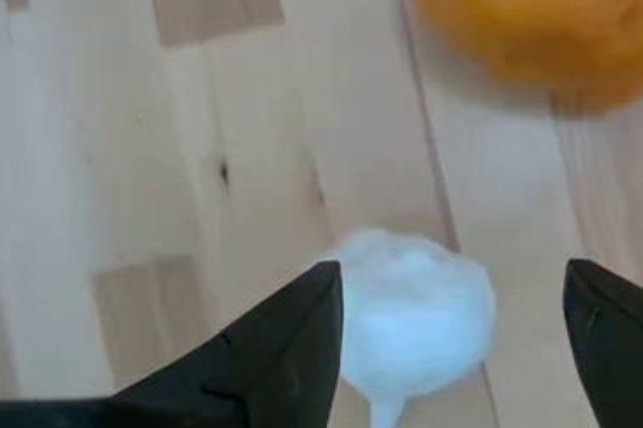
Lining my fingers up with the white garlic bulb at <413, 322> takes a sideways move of 7 mm left.
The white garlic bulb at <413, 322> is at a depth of 148 mm.
